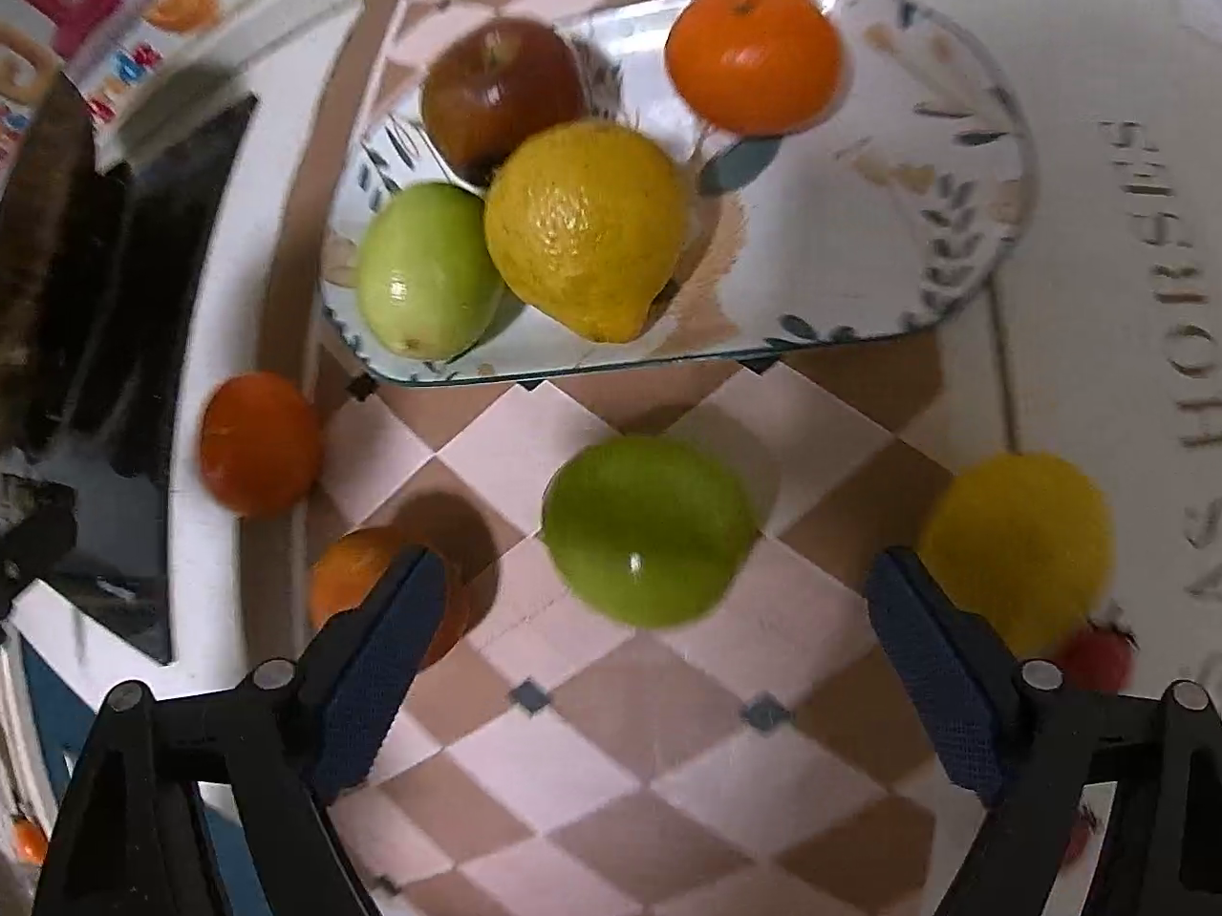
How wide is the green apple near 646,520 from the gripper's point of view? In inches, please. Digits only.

2.1

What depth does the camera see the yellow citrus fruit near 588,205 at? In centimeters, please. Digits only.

15.0

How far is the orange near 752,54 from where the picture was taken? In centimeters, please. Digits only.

16.2

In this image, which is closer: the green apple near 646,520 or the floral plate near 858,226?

green apple

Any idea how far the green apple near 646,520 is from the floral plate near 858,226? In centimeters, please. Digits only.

12.0

